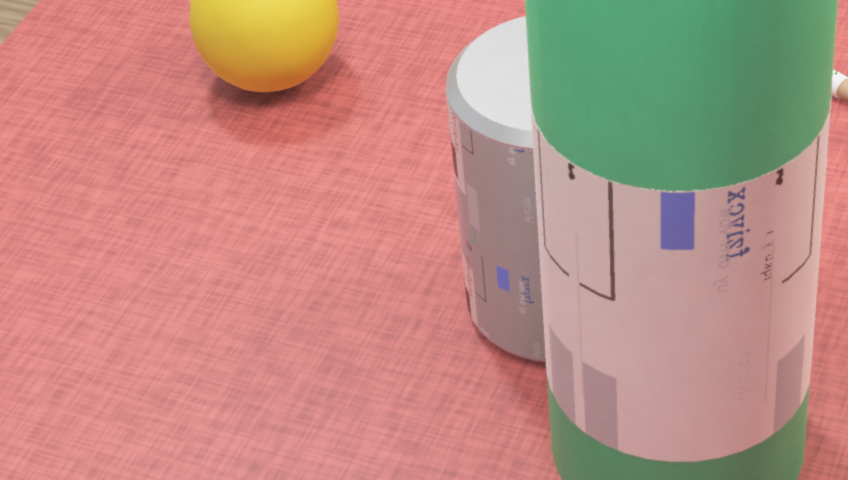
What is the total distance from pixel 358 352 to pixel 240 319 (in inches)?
2.00

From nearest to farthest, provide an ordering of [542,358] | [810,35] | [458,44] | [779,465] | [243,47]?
[810,35] → [779,465] → [542,358] → [243,47] → [458,44]

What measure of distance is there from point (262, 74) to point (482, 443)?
0.210 meters

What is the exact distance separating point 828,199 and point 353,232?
0.188 meters

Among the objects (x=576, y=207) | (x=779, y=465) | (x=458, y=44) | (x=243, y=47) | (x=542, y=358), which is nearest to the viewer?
(x=576, y=207)

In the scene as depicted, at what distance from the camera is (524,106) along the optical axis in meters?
0.639

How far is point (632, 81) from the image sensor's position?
1.680 feet

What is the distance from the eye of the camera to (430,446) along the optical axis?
67.9 cm

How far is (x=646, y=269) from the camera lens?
1.828 ft

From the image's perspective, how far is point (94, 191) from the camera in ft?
2.617

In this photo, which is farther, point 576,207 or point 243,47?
point 243,47

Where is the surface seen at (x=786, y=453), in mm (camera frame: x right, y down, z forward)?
(120, 70, 632)

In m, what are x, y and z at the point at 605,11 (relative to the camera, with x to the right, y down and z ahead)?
(0.047, -0.060, 0.501)

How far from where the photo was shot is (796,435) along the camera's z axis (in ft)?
2.079

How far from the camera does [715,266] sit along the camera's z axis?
1.818 feet

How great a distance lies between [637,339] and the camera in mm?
578

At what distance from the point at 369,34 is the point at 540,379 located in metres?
0.228

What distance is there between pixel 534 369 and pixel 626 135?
19.2 cm

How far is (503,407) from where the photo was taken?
2.261 ft

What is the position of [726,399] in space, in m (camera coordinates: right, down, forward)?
(0.094, 0.049, 0.594)

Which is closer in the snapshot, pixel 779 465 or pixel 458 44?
pixel 779 465

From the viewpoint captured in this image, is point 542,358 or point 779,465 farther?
point 542,358

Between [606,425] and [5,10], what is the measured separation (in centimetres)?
154.8
